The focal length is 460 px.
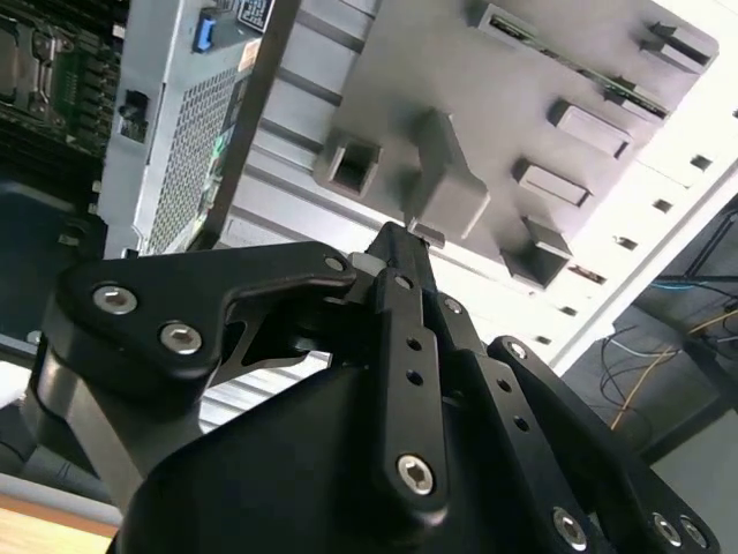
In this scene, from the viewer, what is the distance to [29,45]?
29.9cm

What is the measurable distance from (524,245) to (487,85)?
135 mm

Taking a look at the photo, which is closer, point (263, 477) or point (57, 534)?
point (263, 477)

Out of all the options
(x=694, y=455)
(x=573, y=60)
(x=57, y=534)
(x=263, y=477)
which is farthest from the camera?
(x=694, y=455)

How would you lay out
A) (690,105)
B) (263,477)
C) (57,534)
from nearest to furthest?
(263,477) < (690,105) < (57,534)

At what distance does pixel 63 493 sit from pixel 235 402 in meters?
0.683

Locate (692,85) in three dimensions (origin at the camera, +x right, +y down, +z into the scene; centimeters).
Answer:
(22.6, -13.0, 31.3)

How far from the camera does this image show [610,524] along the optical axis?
87 mm

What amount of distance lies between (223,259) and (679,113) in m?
0.367

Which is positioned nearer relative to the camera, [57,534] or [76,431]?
[76,431]

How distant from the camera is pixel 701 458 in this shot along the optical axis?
1582 millimetres

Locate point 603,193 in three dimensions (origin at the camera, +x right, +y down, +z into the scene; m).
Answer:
(0.186, -0.063, 0.357)

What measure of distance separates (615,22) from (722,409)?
1776 mm

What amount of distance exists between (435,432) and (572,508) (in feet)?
0.079

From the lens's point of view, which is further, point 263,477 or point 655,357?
point 655,357

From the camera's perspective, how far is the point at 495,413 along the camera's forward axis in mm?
86

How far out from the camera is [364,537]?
6.1 centimetres

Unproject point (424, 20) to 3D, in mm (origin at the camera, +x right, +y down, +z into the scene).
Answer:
(38, -167, 300)

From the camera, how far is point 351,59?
0.320m

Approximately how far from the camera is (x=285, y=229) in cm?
39.3

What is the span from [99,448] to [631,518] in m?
0.093

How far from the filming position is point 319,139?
0.351 m

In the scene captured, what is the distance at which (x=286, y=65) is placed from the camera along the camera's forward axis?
323 millimetres
